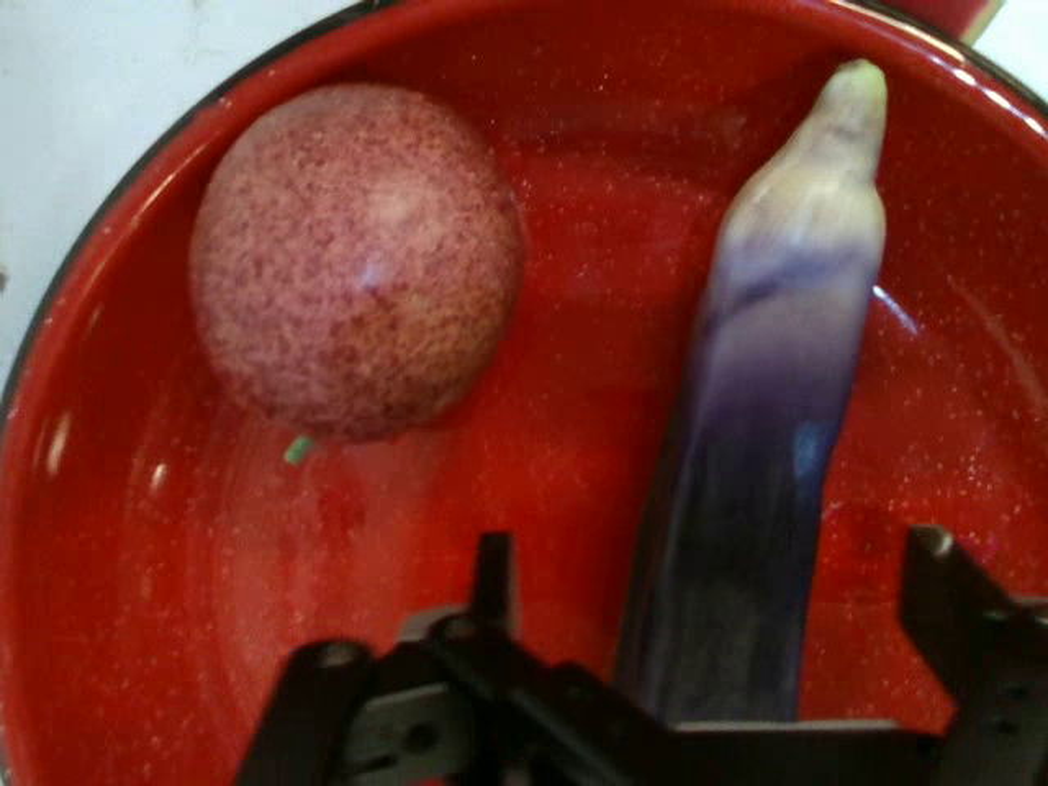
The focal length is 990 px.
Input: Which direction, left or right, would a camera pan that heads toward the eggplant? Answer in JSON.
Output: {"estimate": "right"}
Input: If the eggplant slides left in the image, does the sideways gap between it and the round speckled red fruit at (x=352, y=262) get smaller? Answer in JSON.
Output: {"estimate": "yes"}
